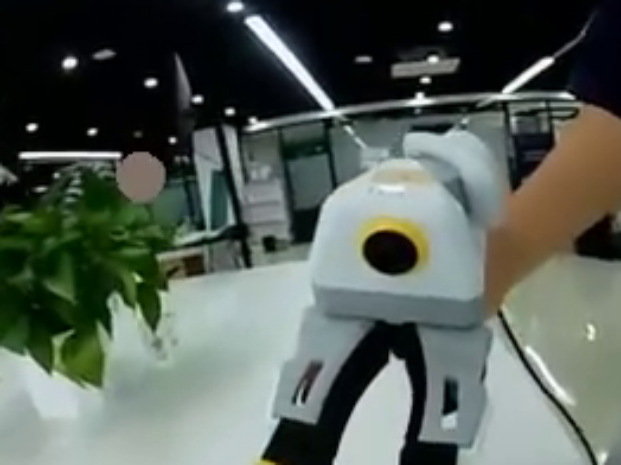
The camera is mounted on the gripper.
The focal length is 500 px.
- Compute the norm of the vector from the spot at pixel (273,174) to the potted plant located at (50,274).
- 209.3 inches
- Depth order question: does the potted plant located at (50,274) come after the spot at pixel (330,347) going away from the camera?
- yep
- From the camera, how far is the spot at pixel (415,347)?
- 8.5 inches
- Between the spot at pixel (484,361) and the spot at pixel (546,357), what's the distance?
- 108.7 inches
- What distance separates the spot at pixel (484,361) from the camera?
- 8.0 inches
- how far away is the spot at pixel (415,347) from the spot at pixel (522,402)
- 13.6 inches
